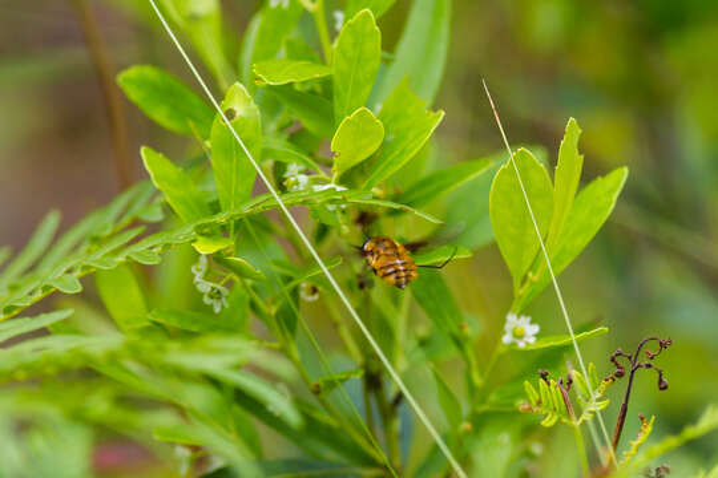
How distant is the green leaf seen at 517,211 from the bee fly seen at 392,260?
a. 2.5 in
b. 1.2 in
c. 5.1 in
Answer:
b
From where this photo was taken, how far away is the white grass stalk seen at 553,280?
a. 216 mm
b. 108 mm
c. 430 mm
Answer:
a
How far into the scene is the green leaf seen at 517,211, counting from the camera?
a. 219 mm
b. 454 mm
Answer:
a
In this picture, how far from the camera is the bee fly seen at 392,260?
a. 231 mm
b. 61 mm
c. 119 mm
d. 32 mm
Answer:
a
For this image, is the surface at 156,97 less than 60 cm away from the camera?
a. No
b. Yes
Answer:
b
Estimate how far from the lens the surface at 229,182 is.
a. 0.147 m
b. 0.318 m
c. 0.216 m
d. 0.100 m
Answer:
c
